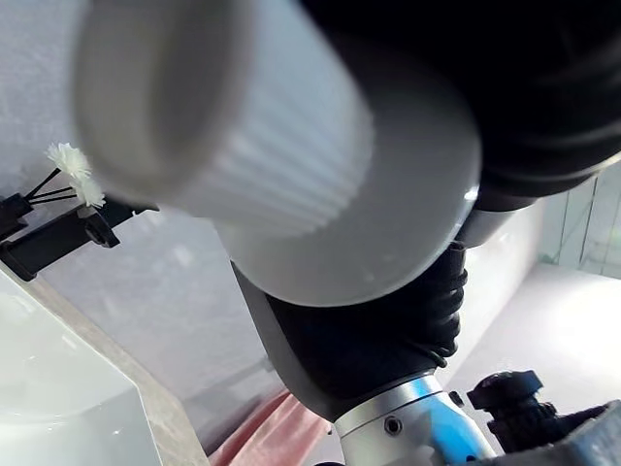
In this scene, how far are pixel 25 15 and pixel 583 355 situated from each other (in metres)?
1.76

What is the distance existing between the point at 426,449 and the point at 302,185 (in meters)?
0.13

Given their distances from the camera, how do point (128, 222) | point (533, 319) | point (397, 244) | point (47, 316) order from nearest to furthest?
point (397, 244) < point (47, 316) < point (128, 222) < point (533, 319)

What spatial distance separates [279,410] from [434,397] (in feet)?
2.23

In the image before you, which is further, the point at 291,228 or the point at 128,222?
the point at 128,222

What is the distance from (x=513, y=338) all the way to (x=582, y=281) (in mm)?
523

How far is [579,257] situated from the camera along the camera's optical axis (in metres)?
1.49

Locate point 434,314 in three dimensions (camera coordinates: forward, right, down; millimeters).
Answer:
(146, 58, 35)

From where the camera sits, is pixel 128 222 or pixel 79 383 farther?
pixel 128 222

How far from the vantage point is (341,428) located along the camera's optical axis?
0.14m

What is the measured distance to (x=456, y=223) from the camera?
0.196ft

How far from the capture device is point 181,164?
76 millimetres

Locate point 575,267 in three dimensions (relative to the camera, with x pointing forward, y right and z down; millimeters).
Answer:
(1520, 1348, 126)

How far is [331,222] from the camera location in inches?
2.68

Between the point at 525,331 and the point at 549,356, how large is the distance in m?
0.13

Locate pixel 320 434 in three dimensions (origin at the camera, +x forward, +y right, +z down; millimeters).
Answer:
(824, 13, 533)

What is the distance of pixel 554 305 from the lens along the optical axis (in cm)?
136.6

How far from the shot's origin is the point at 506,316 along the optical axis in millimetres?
1372

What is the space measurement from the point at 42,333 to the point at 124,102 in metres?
0.34

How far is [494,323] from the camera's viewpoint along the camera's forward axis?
135.8 centimetres

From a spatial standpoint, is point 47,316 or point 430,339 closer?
point 430,339

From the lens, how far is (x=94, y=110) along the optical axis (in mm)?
81

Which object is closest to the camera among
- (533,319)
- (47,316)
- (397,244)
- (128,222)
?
(397,244)
